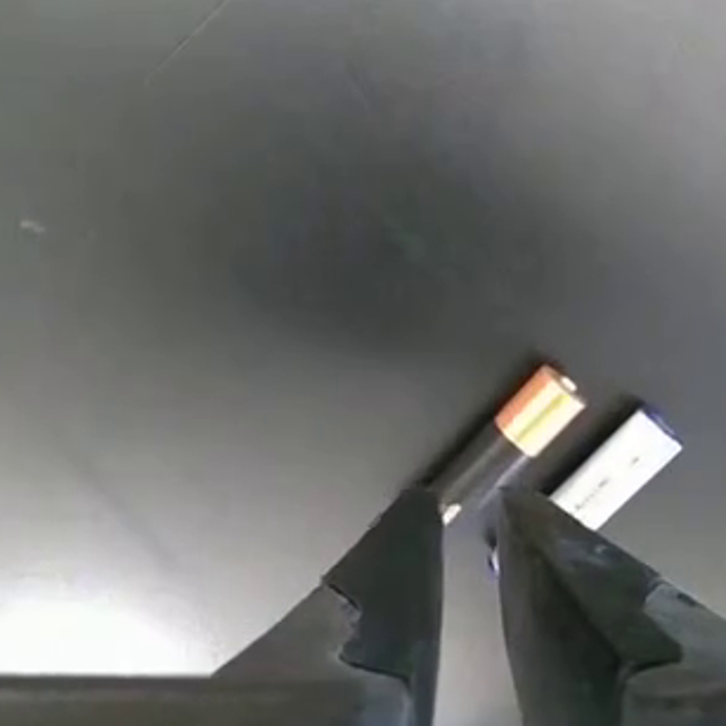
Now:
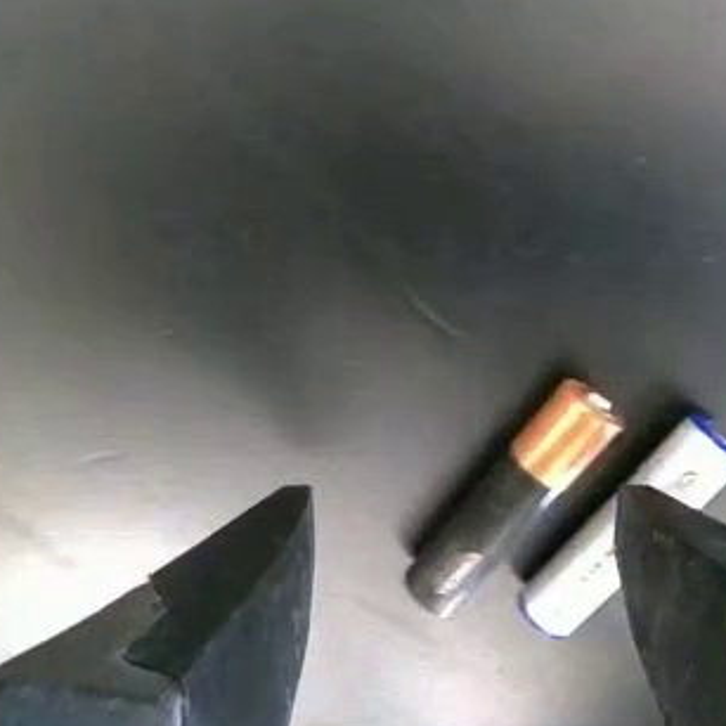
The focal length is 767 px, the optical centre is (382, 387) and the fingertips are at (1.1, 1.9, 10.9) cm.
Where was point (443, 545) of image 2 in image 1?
[433, 496]
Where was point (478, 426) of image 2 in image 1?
[473, 398]
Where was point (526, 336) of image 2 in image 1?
[516, 328]
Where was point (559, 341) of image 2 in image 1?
[541, 336]
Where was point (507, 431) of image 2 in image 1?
[494, 404]
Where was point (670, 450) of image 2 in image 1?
[623, 433]
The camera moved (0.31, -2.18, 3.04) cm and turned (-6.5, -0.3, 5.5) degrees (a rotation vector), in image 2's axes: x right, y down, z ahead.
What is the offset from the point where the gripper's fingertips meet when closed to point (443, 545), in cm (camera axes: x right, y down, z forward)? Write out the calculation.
Same point in image 1: (433, 496)
Lens distortion: small
With the camera's turn undone = (433, 496) rotated by (6.5, 0.3, -5.5) degrees = (443, 403)
Parallax in y = 403 − 545 = -142 px
Pixels from centre = 403 − 387 = 16 px
Depth = (focal length × move down − pixels from centre × move ahead) ÷ parallax = (767 × (-2.18) − 16 × 3.04) ÷ (-142) = (-1672.06 − 48.64) ÷ (-142) = -1720.7 ÷ (-142) = 12.1 cm
Right of the camera = (x − centre x) × depth ÷ focal length = (443 − 382) × 12.1 ÷ 767 = 1.0 cm
Down from the camera = (y − centre y) × depth ÷ focal length = (545 − 387) × 12.1 ÷ 767 = 2.5 cm
Offset = (right, down, depth) − fingertips = (1.0, 2.5, 12.1) − (1.1, 1.9, 10.9) = (-0.1, 0.6, 1.2) cm
Would the fingertips close on that exact spot? maybe
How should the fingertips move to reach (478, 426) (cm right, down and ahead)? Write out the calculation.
Same point in image 1: (473, 398)
Lens distortion: small
With the camera's turn undone = (473, 398) rotated by (6.5, 0.3, -5.5) degrees = (474, 302)
Parallax in y = 302 − 426 = -124 px
Pixels from centre = 302 − 387 = -85 px
Depth = (focal length × move down − pixels from centre × move ahead) ÷ parallax = (767 × (-2.18) − (-85) × 3.04) ÷ (-124) = (-1672.06 − (-258.4)) ÷ (-124) = -1413.66 ÷ (-124) = 11.4 cm
Right of the camera = (x − centre x) × depth ÷ focal length = (478 − 382) × 11.4 ÷ 767 = 1.4 cm
Down from the camera = (y − centre y) × depth ÷ focal length = (426 − 387) × 11.4 ÷ 767 = 0.6 cm
Offset = (right, down, depth) − fingertips = (1.4, 0.6, 11.4) − (1.1, 1.9, 10.9) = (0.3, -1.3, 0.5) cm
Would the fingertips close on that exact spot? maybe
